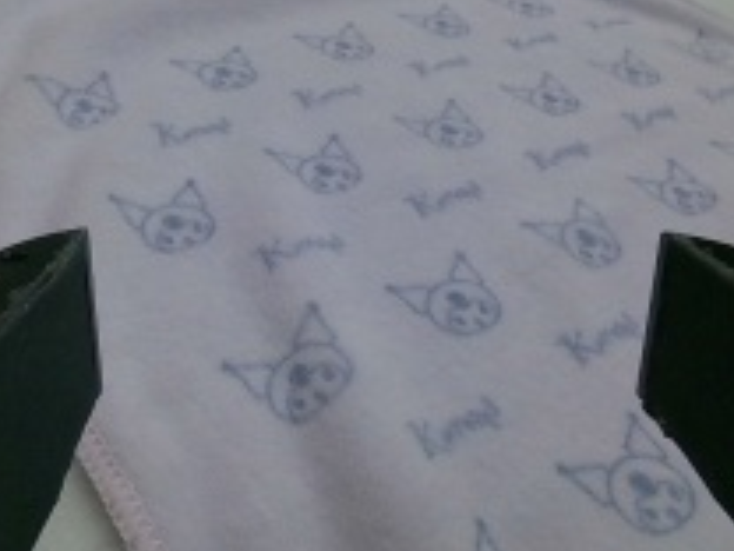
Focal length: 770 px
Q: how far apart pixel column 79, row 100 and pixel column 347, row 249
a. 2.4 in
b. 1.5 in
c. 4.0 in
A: c.
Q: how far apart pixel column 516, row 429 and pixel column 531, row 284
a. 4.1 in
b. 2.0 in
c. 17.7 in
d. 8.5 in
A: b.
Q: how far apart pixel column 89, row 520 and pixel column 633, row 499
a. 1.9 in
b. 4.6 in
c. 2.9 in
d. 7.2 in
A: b.
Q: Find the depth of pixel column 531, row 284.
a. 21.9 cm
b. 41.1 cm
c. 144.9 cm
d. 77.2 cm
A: a.
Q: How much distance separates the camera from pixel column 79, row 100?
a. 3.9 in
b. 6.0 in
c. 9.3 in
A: c.
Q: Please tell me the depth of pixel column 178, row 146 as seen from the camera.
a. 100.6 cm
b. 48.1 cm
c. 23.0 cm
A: c.
